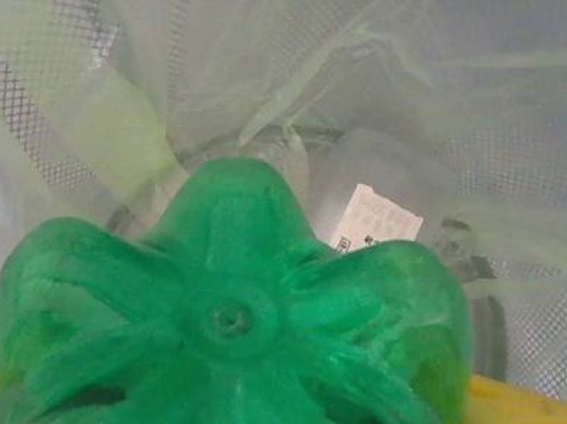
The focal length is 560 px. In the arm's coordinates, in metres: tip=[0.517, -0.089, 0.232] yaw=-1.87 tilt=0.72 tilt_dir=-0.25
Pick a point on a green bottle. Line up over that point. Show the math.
Green bottle: pixel (228, 385)
Going straight down, the gripper lands at: (221, 397)
Error right in the image ≈ 0.002 m
Error up in the image ≈ 0.004 m
Image right, in the arm's axes = (cos(yaw), sin(yaw)) = (cos(-1.87), sin(-1.87)) = (-0.295, -0.956)
Image up, in the arm's axes = (-sin(yaw), cos(yaw)) = (0.956, -0.295)
Move = error right × image right + error up × image up = 0.002 × (-0.295, -0.956) + 0.004 × (0.956, -0.295) = (0.003, -0.003) m
Goal = tip + move = (0.517, -0.089) + (0.003, -0.003) = (0.520, -0.092) m
Length of the move = √(0.003² + (-0.003)²) = 0.004 m
Lined up before the move (within 0.02 m)? 0.004 < 0.02, so yes
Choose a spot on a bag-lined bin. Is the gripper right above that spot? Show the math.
Bag-lined bin: pixel (184, 12)
Going straight down, the gripper lands at: (221, 397)
Error right in the image ≈ -0.011 m
Error up in the image ≈ 0.108 m
Image right, in the arm's axes = (cos(yaw), sin(yaw)) = (cos(-1.87), sin(-1.87)) = (-0.295, -0.956)
Image up, in the arm's axes = (-sin(yaw), cos(yaw)) = (0.956, -0.295)
Move = error right × image right + error up × image up = -0.011 × (-0.295, -0.956) + 0.108 × (0.956, -0.295) = (0.106, -0.021) m
Goal = tip + move = (0.517, -0.089) + (0.106, -0.021) = (0.623, -0.110) m
Length of the move = √(0.106² + (-0.021)²) = 0.108 m
Lined up (within 0.02 m)? 0.108 ≥ 0.02, so no
